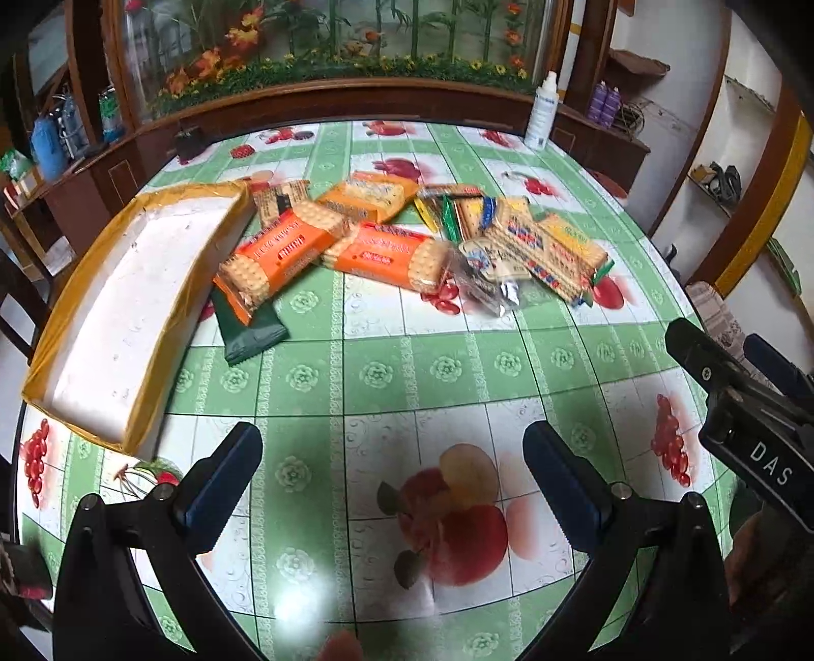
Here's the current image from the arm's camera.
What's the z-distance of the orange-wrapped rectangular cracker packet at (261,265) from the camera? Answer: Approximately 8.7 in
Whats the length of the orange cracker pack at (385,253) Answer: Approximately 3.7 in
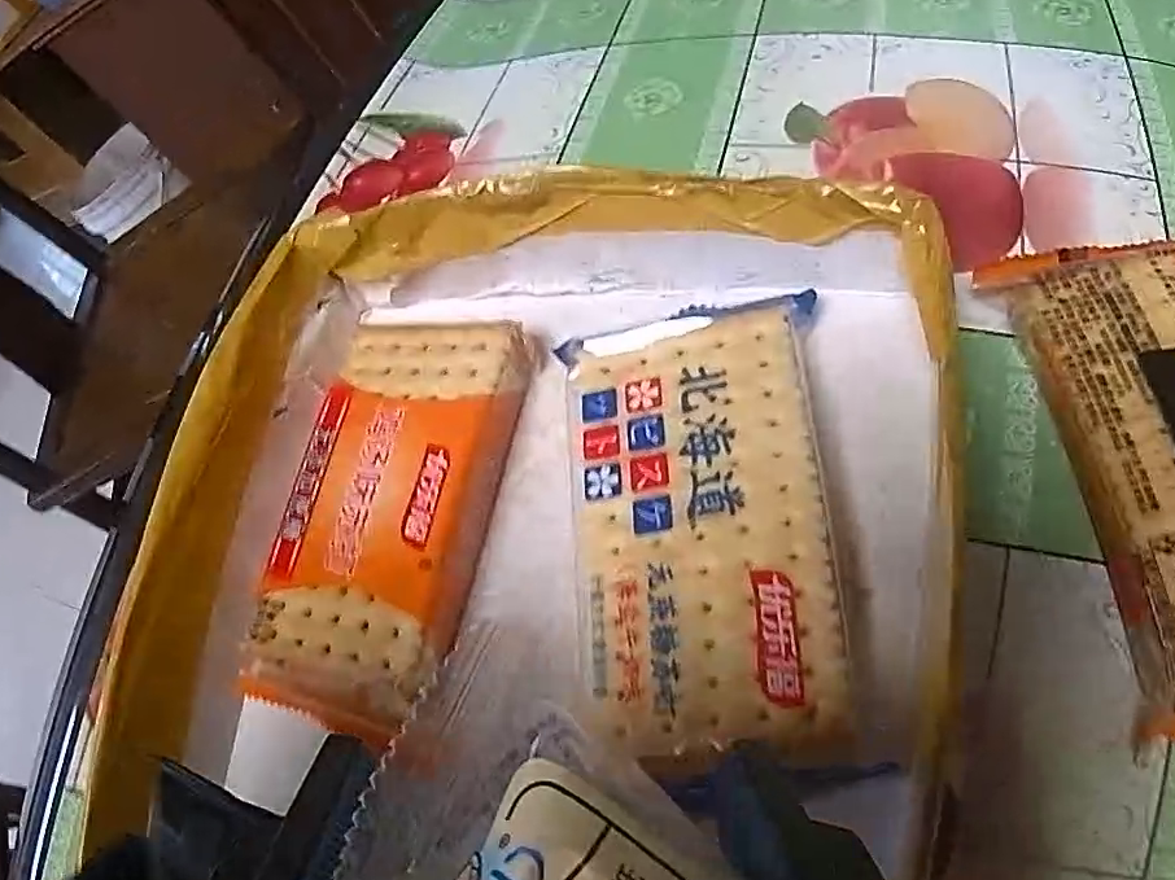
What's the z-distance of the yellow-orange pack at (387,512) from the camera? Answer: Approximately 7.7 in
Whats the length of the yellow-orange pack at (387,512) Answer: Approximately 4.3 in
